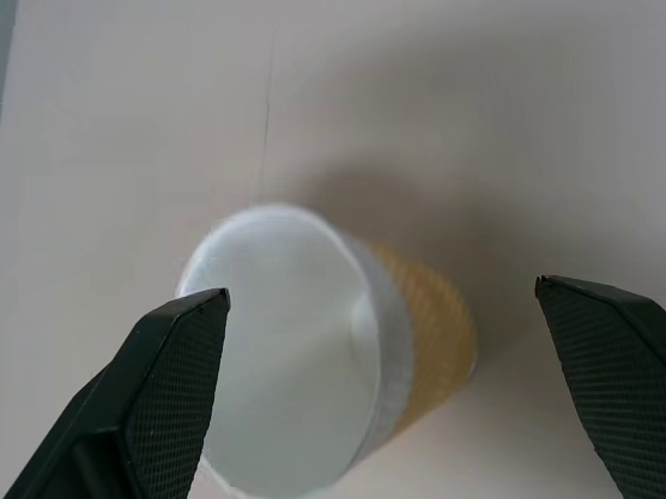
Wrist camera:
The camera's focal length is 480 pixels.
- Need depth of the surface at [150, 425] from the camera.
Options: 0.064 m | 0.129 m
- 0.064 m
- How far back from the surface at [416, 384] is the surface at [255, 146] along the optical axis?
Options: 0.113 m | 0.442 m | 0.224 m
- 0.113 m
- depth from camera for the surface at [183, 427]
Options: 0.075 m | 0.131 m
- 0.075 m
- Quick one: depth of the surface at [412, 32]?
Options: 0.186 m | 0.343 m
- 0.186 m
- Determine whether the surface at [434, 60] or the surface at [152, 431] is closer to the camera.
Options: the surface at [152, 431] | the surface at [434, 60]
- the surface at [152, 431]
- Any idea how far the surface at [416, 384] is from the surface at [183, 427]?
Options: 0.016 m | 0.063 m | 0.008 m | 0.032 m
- 0.063 m
